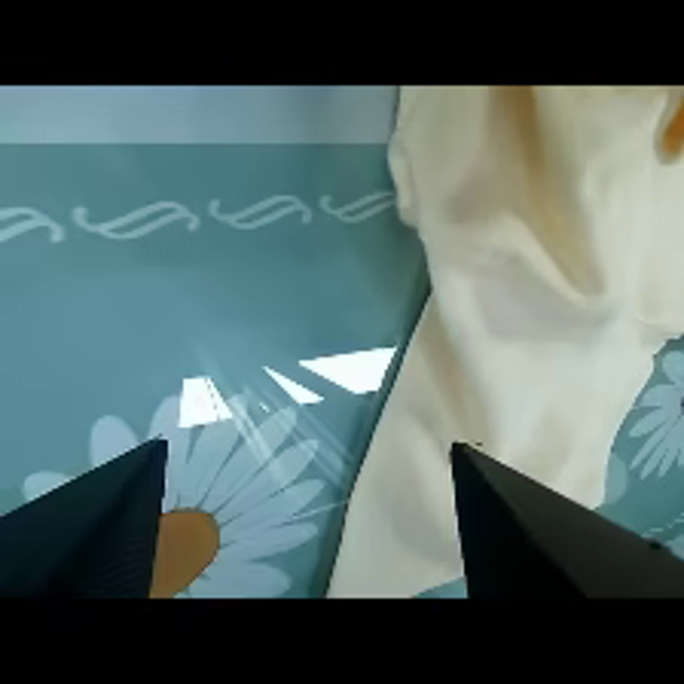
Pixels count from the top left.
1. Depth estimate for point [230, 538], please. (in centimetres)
25.1
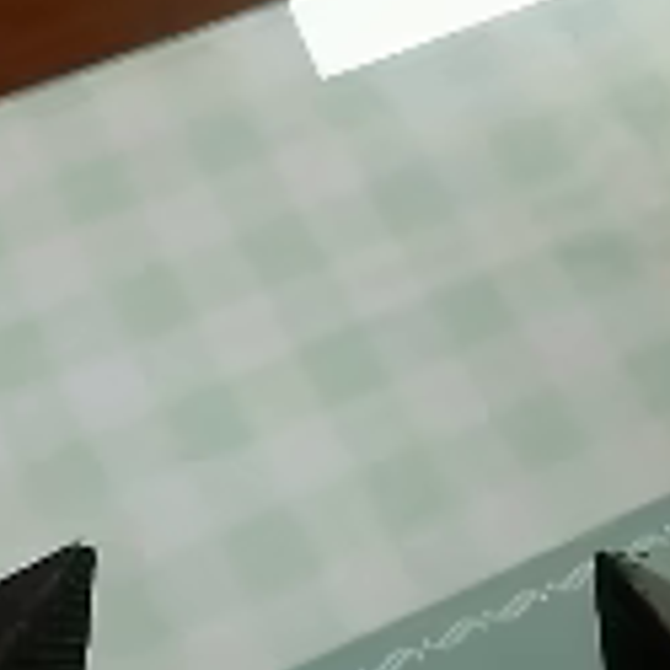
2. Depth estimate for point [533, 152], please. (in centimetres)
72.9
